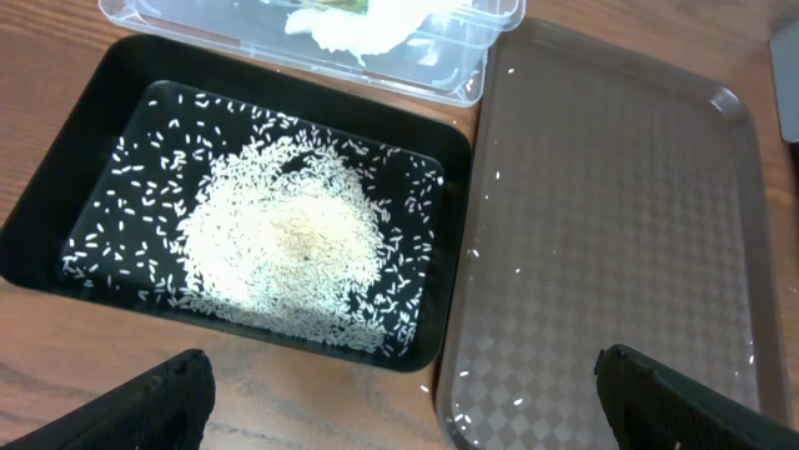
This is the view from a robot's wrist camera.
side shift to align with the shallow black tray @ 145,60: 0.191 metres left
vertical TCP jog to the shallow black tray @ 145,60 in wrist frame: 0.051 metres up
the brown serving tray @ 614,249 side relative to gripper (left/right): right
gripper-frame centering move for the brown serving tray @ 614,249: 0.189 metres right, then 0.105 metres down
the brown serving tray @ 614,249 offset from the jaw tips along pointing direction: 0.243 metres
